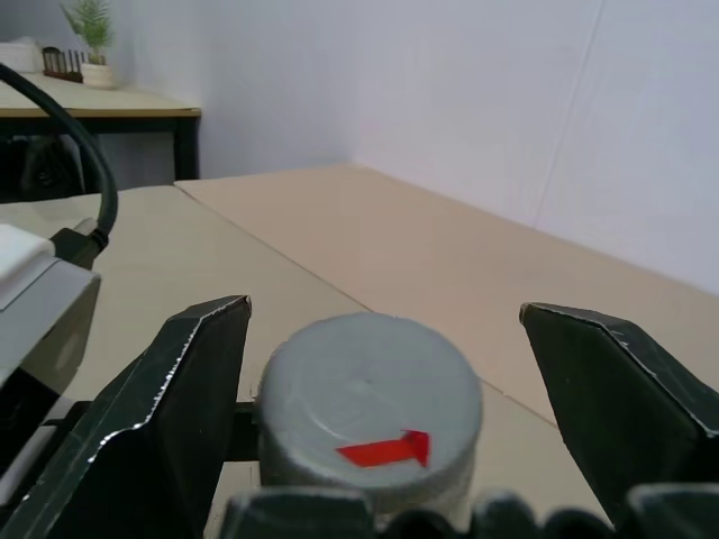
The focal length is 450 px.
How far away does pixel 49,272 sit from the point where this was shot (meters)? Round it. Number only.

0.10

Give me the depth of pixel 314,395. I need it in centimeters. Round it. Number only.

8

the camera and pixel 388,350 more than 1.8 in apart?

Yes.

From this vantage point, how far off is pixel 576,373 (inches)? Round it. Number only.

3

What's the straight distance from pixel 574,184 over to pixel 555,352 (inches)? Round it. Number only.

25

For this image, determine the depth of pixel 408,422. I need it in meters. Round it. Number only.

0.08

